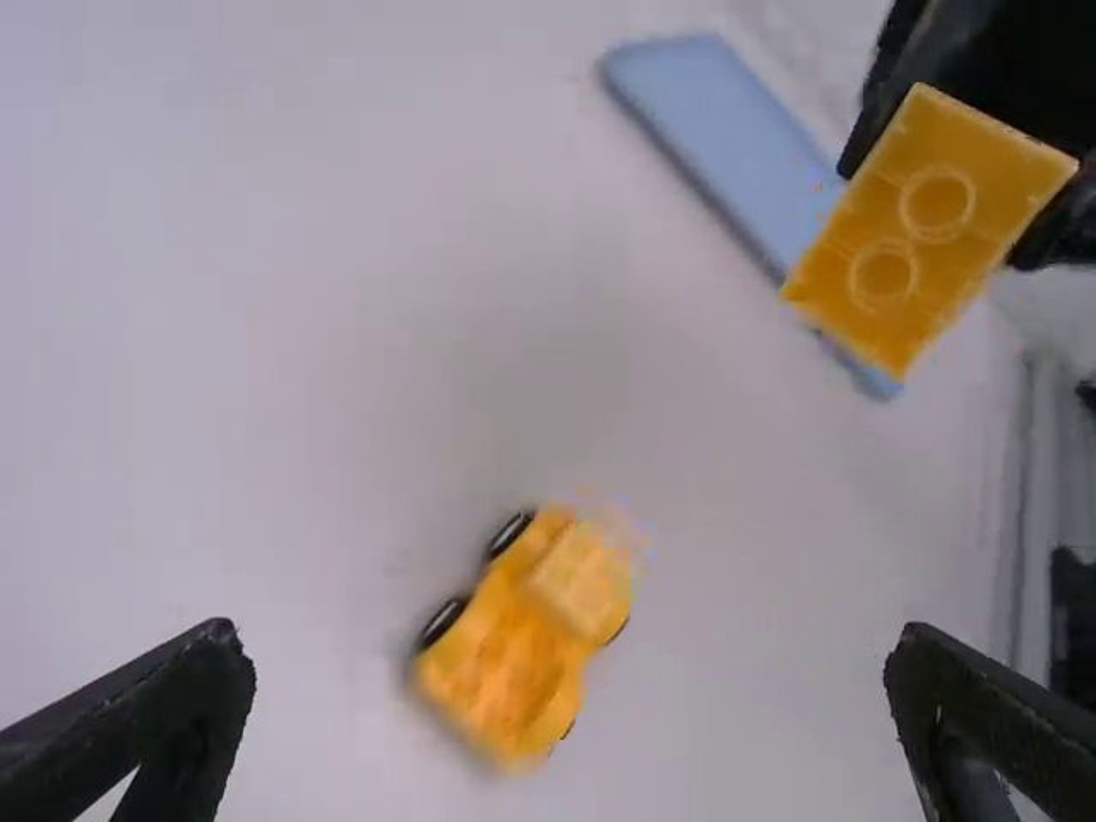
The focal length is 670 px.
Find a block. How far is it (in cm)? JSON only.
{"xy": [923, 213], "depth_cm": 12.1}
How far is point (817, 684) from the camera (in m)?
0.357
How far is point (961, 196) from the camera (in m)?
0.117
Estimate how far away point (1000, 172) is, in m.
0.113
